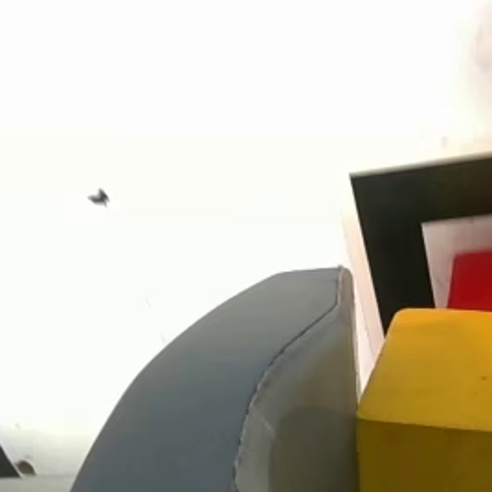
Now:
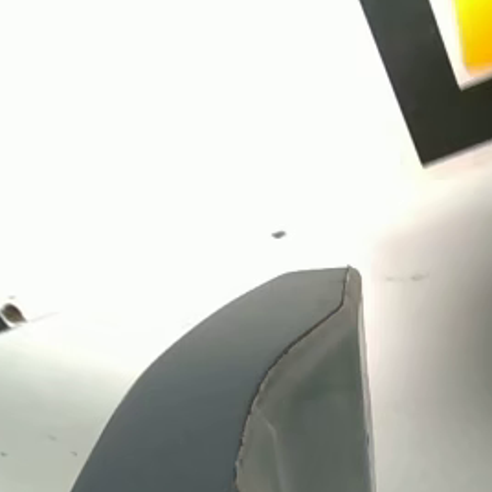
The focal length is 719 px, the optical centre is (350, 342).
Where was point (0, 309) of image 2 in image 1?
[15, 462]
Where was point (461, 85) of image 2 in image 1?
hidden
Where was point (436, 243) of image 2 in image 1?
out of view
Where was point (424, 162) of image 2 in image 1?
hidden
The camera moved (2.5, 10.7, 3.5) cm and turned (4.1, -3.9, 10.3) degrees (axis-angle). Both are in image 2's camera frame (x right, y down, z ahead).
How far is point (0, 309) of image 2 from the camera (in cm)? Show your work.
Same point in image 1: (15, 462)
Lens distortion: small
With the camera's turn undone = (15, 462) rotated by (-4.1, 3.9, -10.3) degrees = (98, 565)
Shift in y = 565 - 309 = 256 px
Pixels from centre = 565 - 342 = 223 px
Depth = (focal length * move down - pixels from centre * move ahead) / shift = (719 * 10.7 - 223 * 3.5) / 256 = (7693.3 - 780.5) / 256 = 6912.8 / 256 = 27.0 cm
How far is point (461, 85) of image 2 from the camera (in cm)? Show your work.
Same point in image 1: hidden, so can't triangulate
Depth: about 20.8 cm
